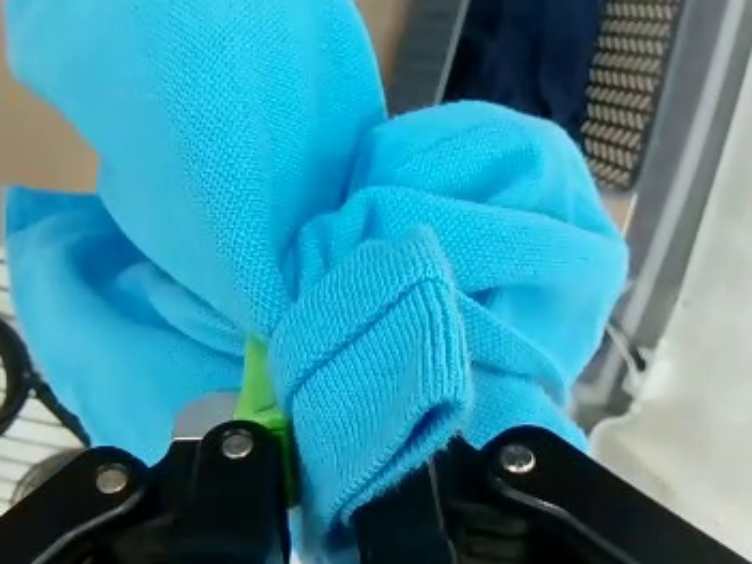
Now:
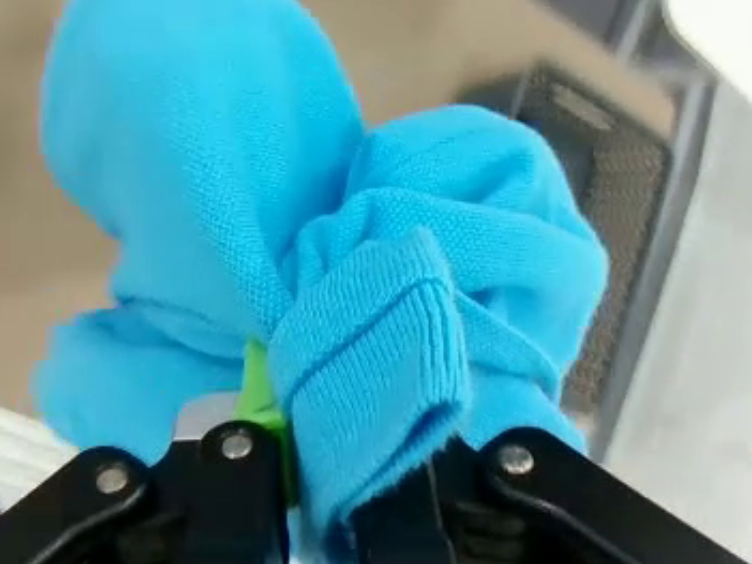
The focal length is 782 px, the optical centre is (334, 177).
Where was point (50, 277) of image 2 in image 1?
[14, 98]
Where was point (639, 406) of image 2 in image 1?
[729, 185]
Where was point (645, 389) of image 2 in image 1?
[735, 166]
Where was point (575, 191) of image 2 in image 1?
out of view
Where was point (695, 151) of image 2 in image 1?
out of view
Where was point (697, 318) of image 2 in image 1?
out of view
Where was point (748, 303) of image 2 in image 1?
out of view
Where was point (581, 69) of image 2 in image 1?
out of view
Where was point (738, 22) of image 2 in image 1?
out of view
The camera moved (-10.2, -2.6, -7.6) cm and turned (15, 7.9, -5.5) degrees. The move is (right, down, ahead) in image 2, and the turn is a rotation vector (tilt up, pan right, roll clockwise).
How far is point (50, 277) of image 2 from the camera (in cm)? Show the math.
In image 1: (14, 98)
Lens distortion: too large to triangulate
Depth ≈ 64.9 cm
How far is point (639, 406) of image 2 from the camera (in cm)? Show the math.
In image 1: (729, 185)
Lens distortion: too large to triangulate
Depth ≈ 196.8 cm
